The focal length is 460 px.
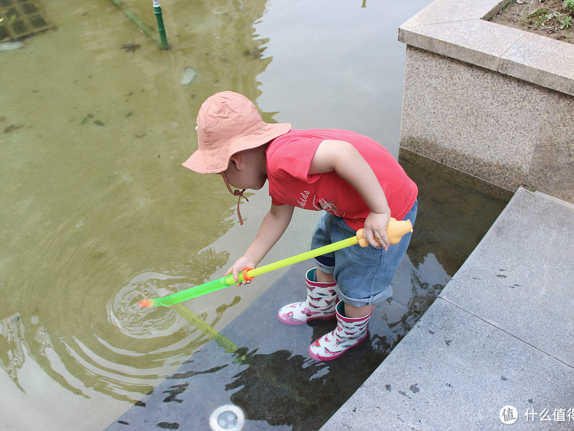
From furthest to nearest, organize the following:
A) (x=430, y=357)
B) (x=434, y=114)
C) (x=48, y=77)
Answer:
(x=48, y=77)
(x=434, y=114)
(x=430, y=357)

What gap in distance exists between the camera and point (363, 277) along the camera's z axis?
1.88 metres

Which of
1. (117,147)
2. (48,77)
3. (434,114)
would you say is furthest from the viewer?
(48,77)

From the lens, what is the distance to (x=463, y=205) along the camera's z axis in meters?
2.97

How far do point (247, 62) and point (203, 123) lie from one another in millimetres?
3156

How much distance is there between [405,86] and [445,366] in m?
1.84

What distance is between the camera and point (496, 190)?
3010 mm

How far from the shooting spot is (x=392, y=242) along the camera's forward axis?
62.9 inches

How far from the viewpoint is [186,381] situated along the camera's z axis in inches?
86.1

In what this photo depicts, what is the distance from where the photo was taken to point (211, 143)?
5.23ft

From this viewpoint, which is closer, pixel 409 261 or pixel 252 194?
pixel 409 261

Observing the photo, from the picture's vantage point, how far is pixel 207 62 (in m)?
4.46

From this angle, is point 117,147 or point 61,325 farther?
point 117,147

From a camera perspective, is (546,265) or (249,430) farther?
(546,265)

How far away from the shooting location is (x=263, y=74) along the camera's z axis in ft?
14.3

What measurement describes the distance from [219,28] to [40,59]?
1.84 metres

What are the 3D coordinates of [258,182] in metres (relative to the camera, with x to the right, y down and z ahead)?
(-0.11, -0.12, 1.72)

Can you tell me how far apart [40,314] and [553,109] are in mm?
3030

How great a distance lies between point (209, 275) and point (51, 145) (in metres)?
1.93

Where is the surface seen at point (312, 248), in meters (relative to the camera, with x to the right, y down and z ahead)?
(0.12, 0.15, 2.16)

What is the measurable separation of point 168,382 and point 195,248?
2.94ft

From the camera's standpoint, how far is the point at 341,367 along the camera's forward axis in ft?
7.24

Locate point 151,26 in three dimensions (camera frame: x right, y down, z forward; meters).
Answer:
(-1.49, -2.08, 5.01)
